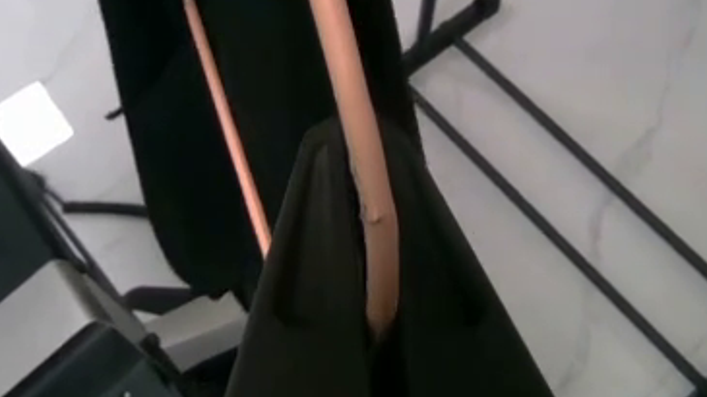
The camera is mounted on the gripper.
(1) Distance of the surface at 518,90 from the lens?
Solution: I'd say 45.7 inches.
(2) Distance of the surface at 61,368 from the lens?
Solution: I'd say 14.9 inches.
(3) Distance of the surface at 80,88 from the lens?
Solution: I'd say 44.9 inches.
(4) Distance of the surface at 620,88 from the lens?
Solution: I'd say 45.9 inches.
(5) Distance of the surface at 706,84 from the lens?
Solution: I'd say 45.9 inches.
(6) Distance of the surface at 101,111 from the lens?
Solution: I'd say 44.4 inches.
